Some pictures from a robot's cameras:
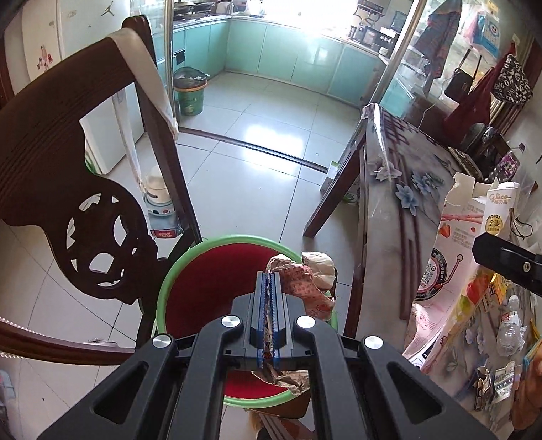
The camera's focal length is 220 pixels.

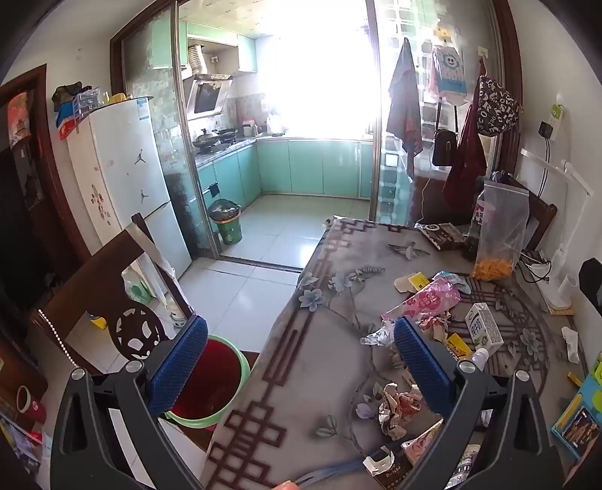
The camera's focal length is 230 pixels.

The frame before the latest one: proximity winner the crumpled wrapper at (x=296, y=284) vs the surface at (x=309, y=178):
the crumpled wrapper at (x=296, y=284)
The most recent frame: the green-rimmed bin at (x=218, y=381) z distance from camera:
586mm
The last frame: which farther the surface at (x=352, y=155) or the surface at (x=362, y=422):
the surface at (x=352, y=155)
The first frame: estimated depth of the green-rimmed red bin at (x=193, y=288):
330mm
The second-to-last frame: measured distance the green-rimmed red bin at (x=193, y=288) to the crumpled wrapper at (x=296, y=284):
264mm
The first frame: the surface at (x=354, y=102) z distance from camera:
2119mm
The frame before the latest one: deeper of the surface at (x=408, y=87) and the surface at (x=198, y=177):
the surface at (x=198, y=177)
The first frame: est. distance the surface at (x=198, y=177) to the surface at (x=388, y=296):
1196mm
